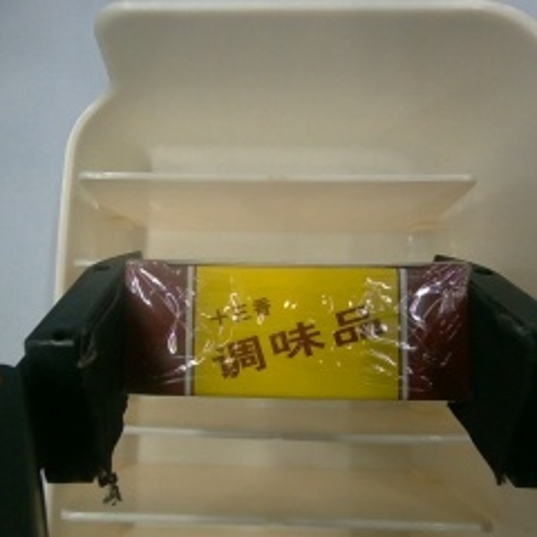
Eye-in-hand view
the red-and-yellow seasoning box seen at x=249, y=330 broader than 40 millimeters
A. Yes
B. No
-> B
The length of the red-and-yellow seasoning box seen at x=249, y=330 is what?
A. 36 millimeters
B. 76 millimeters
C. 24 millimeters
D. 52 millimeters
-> D
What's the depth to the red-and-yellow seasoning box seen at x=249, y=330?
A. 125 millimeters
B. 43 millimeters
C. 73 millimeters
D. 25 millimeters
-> C
